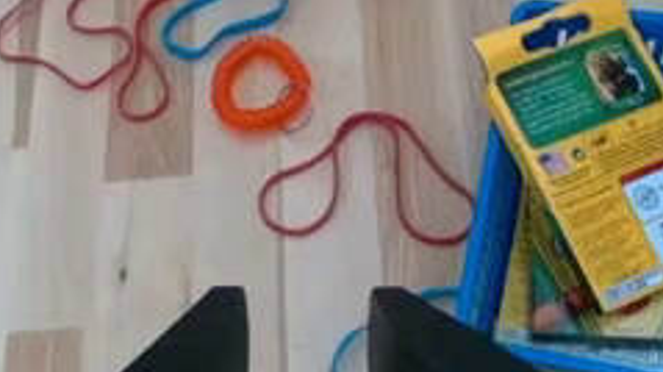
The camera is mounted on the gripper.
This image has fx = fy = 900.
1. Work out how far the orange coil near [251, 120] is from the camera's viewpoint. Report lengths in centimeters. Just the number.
44.4
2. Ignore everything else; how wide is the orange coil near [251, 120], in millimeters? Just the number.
51
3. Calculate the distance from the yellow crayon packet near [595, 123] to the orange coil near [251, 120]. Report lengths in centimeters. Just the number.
16.2
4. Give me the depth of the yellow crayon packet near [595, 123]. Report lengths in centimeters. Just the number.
34.8
